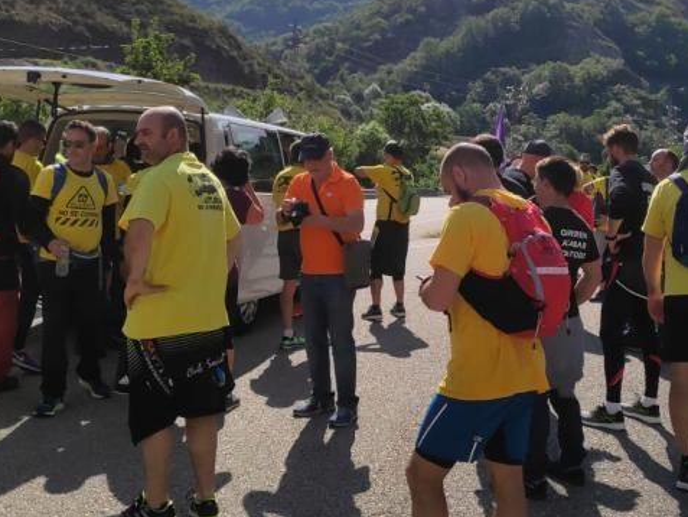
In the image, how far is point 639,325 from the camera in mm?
5702

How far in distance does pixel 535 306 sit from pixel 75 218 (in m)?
3.72

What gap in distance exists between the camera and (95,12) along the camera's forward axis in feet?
191

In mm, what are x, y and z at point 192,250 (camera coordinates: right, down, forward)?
(-651, -41, 3611)

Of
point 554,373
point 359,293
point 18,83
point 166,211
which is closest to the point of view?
point 166,211

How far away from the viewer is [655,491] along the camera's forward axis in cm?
427

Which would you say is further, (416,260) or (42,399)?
(416,260)

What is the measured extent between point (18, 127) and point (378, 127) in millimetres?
57310

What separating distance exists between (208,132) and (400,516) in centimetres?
440

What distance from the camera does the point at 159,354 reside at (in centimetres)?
363

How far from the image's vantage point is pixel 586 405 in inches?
229

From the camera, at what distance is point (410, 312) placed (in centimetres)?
940

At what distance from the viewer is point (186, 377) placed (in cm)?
366

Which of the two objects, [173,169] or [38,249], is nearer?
[173,169]

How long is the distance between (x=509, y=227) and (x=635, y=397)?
146 inches

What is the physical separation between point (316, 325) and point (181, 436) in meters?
1.08

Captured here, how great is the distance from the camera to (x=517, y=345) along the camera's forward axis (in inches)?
115

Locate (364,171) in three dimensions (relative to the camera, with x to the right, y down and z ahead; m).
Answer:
(0.20, -0.85, 7.83)

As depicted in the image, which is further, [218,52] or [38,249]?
[218,52]

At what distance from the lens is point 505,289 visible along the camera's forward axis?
2855mm

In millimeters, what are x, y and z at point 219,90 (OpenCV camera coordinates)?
(-9649, -13246, 64011)

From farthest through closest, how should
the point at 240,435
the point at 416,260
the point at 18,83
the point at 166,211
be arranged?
1. the point at 416,260
2. the point at 18,83
3. the point at 240,435
4. the point at 166,211

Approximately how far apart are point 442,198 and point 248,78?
1476 inches
